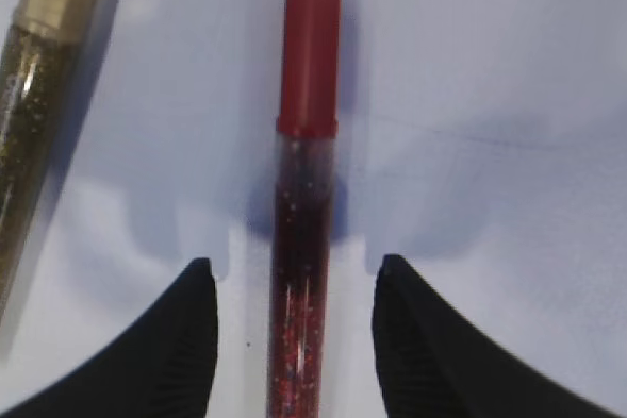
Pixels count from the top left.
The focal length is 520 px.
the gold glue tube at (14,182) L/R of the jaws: Left.
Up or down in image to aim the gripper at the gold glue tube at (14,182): Up.
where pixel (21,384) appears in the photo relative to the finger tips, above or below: Below.
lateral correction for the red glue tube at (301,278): 0.2 centimeters to the right.
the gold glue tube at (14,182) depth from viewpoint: 11.8 centimeters.
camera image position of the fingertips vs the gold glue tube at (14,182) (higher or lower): Lower.
